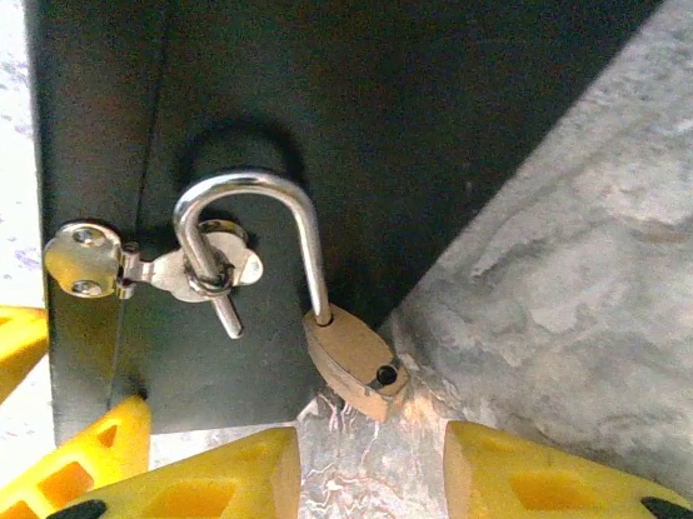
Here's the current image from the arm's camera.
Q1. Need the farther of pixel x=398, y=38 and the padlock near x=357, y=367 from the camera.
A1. the padlock near x=357, y=367

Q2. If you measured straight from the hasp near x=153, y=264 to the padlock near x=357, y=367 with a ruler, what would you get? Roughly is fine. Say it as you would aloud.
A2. two inches

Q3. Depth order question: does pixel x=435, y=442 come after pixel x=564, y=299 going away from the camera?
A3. yes

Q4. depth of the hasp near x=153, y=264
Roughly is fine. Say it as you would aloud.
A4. four inches

